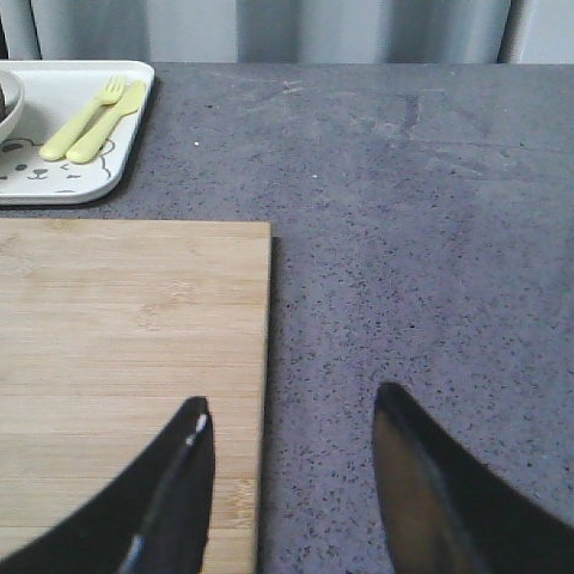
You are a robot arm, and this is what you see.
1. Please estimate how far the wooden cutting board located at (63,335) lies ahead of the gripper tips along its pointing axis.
about 197 mm
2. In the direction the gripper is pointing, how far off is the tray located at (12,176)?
about 378 mm
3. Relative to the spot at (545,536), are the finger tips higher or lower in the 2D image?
higher
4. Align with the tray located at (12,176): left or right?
left
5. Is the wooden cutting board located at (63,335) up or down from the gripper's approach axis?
down
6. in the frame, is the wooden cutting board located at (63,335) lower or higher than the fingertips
higher
